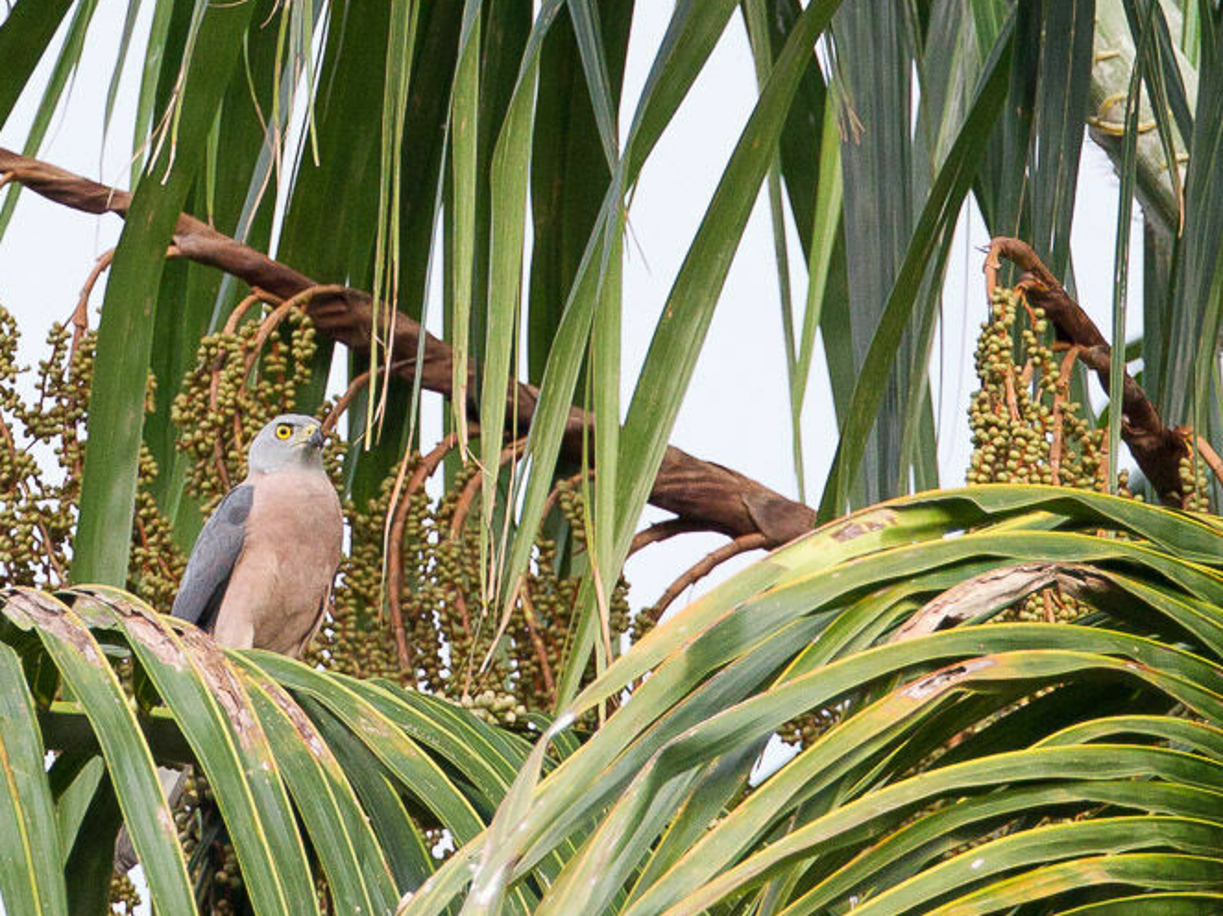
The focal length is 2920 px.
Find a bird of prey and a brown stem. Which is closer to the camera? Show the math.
Bird of prey: pixel (263, 558), depth ≈ 195.3 cm
Brown stem: pixel (355, 327), depth ≈ 154.1 cm
Compare the depths: 154.1 < 195.3
Answer: brown stem
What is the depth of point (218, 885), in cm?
130.3
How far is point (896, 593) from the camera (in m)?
1.09
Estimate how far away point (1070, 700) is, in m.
1.13
